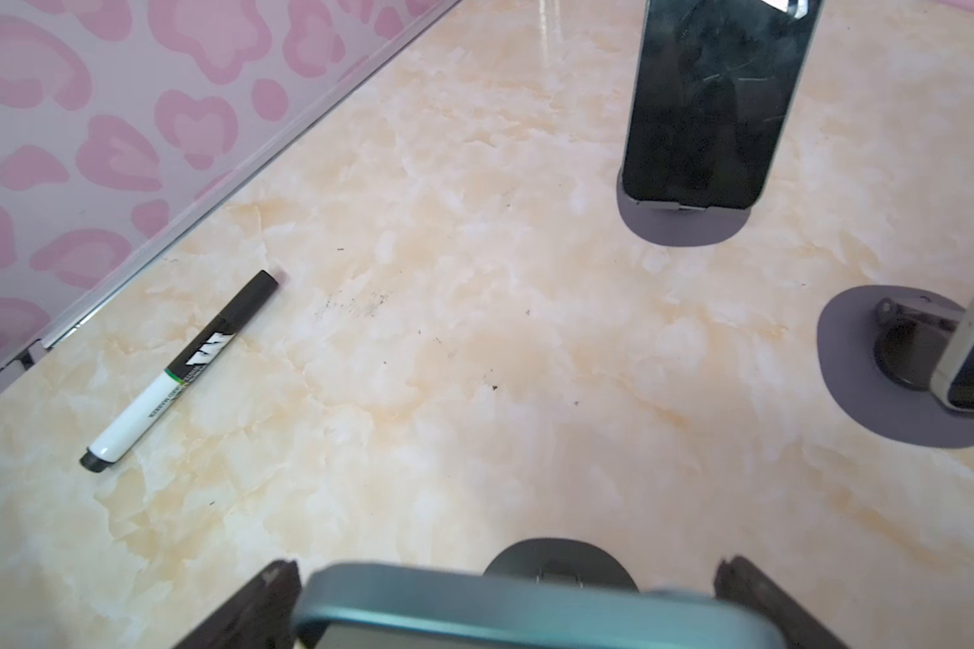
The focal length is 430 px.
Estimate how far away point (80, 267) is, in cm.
37.3
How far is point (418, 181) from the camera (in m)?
0.32
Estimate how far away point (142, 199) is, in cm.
37.9
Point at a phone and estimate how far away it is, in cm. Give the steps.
Pixel: (733, 7)
Opposite edges: (639, 60), (796, 85)
Size in pixels = sqrt((796 - 639)^2 + (85 - 60)^2) = 159 px
Physical size ≈ 7.0 cm
Distance from the camera = focal length * physical size / size in pixels = 430 * 7.0 / 159 = 18.9 cm
